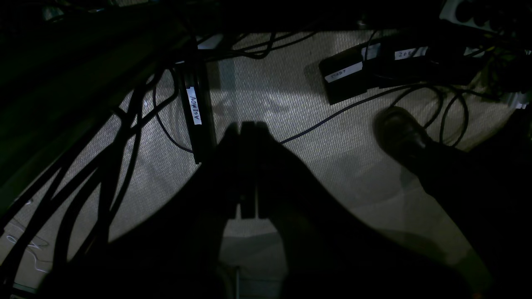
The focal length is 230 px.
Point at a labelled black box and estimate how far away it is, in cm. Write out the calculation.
Pixel: (195, 112)
Edge pixels: (184, 113), (211, 109)
Span in pixels = sqrt((211 - 184)**2 + (113 - 109)**2) = 27 px
Physical span ~ 6.6 cm
Distance = focal length * physical span / span in pixels = 230 * 6.6 / 27 = 56.2 cm
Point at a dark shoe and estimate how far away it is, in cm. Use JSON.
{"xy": [403, 132], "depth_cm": 58.5}
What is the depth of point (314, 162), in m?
0.671
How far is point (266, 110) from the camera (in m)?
0.583
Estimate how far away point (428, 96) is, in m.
0.567
